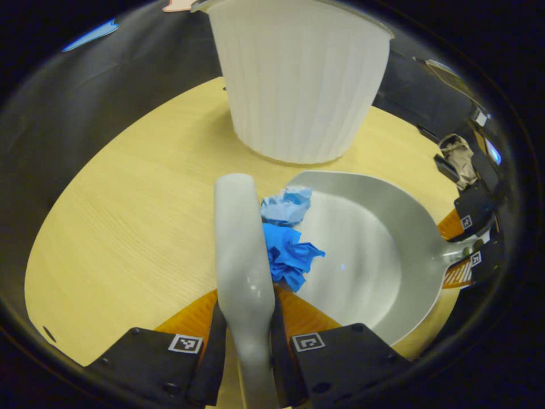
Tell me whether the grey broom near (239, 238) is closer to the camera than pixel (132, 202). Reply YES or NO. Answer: YES.
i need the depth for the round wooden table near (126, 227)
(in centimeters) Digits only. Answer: 17.7
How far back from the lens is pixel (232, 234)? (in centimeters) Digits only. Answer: 12.2
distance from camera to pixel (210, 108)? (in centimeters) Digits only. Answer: 35.0
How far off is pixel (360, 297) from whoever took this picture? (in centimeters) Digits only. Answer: 15.1
